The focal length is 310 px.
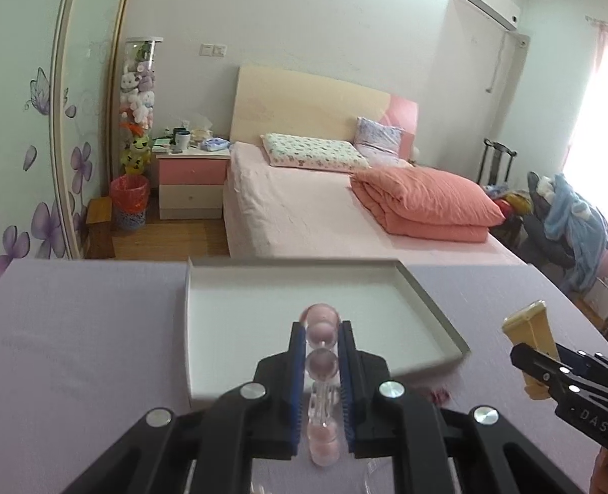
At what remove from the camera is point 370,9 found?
1.812m

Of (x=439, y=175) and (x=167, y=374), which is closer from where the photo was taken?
(x=167, y=374)

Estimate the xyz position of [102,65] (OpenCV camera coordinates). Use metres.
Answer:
(-1.244, -1.109, 1.341)

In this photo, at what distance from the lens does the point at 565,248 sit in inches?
61.17

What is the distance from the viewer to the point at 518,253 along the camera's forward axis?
2.006 metres

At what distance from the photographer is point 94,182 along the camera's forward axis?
5.183ft

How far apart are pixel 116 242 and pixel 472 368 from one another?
6.055 ft

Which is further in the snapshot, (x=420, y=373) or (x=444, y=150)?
(x=444, y=150)

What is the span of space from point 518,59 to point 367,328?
11.657 feet

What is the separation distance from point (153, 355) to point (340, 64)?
2.319m

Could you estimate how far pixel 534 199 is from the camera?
71.94 inches

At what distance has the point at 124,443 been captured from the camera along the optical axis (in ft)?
0.165

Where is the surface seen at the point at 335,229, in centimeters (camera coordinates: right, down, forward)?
(13.4, -7.2, 129.4)

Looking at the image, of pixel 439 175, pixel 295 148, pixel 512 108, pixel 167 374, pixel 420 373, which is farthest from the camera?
pixel 512 108

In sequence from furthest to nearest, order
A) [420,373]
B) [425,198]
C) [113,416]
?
[425,198] → [420,373] → [113,416]

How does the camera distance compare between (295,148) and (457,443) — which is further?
(295,148)

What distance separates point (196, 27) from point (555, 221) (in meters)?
2.770

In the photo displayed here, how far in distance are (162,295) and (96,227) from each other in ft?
4.564

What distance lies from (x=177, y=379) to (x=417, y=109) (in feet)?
8.774

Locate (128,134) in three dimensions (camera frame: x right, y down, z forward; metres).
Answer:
(-1.151, -0.737, 1.689)

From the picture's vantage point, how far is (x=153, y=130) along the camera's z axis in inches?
73.88

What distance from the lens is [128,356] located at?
0.279m

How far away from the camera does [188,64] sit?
67.72 inches
